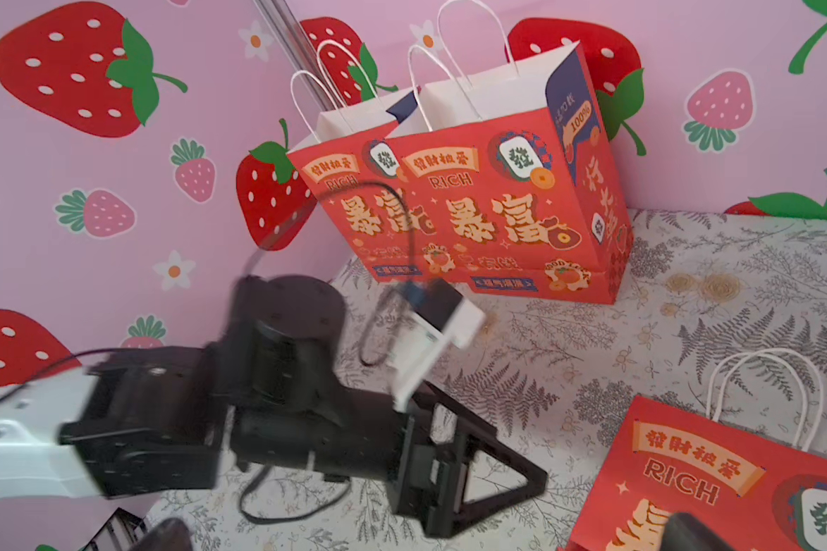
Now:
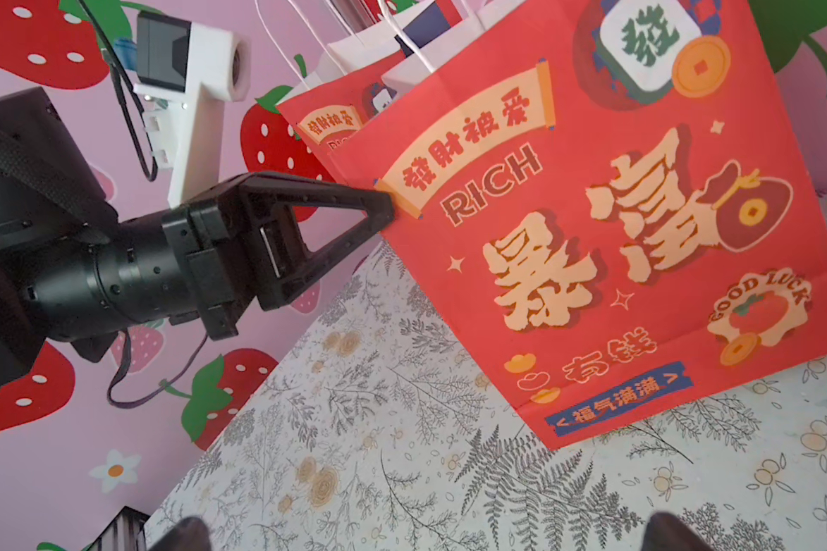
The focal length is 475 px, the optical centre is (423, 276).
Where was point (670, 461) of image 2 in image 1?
[571, 363]
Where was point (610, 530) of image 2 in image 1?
[541, 407]
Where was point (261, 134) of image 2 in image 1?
[251, 178]
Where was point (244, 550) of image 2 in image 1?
[262, 500]
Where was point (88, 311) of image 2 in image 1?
moved
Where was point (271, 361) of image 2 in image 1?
hidden
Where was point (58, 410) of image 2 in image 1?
hidden
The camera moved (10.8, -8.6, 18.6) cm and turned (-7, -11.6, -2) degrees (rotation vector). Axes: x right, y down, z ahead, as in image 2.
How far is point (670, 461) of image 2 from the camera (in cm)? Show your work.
Match in image 1: (571, 363)
Lens distortion: small, but non-square pixels can throw off triangulation
Depth by eye ≈ 34.2 cm
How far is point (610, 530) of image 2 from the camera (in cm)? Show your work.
Match in image 1: (541, 407)
Lens distortion: small, but non-square pixels can throw off triangulation
Depth by eye ≈ 33.6 cm
